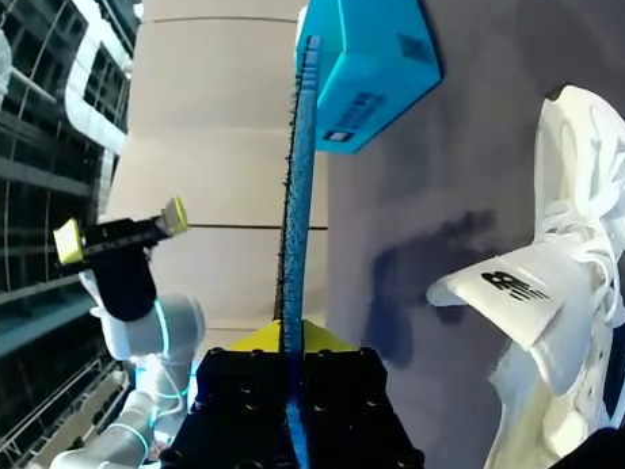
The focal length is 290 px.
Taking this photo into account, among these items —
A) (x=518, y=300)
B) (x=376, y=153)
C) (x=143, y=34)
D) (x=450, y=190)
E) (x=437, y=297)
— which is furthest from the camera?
(x=143, y=34)

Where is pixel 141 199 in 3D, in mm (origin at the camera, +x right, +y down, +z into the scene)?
(-986, -190, 1433)

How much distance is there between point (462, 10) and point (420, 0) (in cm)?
11.5

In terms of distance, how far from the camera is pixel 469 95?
270mm

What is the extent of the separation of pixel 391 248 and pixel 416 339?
6.51 inches

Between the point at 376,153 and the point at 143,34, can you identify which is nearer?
the point at 376,153

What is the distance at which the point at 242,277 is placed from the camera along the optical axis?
1667 mm

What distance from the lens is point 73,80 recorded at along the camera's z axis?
3.224 metres

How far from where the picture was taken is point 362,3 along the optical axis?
0.948ft

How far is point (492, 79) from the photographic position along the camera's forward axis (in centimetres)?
22.7

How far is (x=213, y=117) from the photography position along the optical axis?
1.619 m

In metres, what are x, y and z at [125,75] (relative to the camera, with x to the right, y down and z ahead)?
(-4.304, -3.661, 4.801)

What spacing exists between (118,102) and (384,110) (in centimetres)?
696.7

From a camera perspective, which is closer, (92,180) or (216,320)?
(216,320)

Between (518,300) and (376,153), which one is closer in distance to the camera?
(518,300)

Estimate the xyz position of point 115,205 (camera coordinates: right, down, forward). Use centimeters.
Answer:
(-115.0, -15.6, 138.4)

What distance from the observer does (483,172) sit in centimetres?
26.6

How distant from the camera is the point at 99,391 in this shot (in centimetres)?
446.5

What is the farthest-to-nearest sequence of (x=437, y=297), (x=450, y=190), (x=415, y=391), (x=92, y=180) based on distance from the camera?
(x=92, y=180)
(x=415, y=391)
(x=450, y=190)
(x=437, y=297)

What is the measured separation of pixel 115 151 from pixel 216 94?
5356 mm

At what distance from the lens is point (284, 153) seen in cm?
172.3

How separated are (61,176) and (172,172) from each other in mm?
4629

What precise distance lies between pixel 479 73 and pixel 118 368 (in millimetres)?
8350
